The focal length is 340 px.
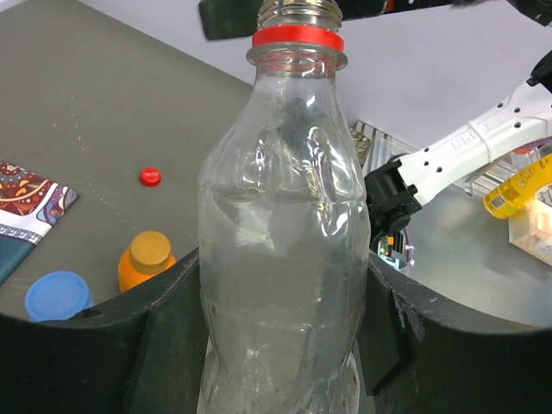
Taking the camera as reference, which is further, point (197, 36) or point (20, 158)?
point (197, 36)

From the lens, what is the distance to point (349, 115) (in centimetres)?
78.9

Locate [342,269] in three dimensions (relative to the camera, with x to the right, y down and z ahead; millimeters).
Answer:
(18, 18, 95)

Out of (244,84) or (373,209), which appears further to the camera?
(244,84)

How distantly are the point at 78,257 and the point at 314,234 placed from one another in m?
0.426

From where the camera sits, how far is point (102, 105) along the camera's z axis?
1.852 feet

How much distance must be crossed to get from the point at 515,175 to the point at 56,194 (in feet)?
2.801

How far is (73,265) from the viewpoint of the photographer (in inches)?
16.23

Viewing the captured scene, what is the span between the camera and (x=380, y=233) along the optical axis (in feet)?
1.699

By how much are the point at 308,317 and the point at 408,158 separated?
42.9cm

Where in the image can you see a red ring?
(297, 37)

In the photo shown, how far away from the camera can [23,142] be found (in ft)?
1.568

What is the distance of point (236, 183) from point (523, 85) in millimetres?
469

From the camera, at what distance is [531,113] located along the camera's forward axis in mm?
398

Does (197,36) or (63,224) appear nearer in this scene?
(63,224)

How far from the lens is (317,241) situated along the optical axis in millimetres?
90

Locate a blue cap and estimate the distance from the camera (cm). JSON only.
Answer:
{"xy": [57, 296], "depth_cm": 19.4}

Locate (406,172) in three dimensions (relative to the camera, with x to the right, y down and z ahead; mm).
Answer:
(176, -49, 468)

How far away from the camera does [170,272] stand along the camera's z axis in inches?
4.26
